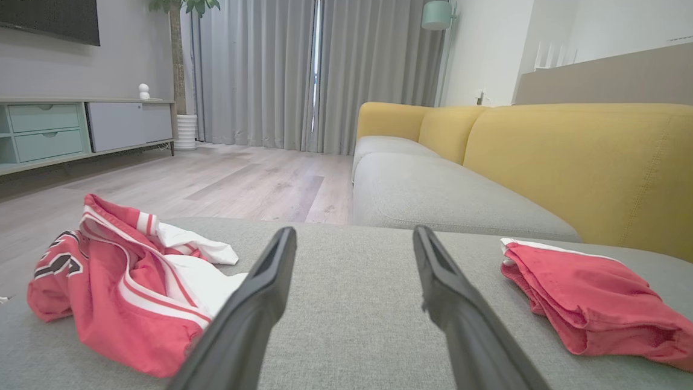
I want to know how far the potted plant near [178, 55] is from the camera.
118.1 inches

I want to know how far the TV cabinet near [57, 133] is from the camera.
66.0 inches

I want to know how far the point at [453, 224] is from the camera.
27.7 inches

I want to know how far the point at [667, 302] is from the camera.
13.4 inches

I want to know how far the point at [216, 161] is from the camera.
110.6 inches

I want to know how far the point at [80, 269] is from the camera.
9.6 inches

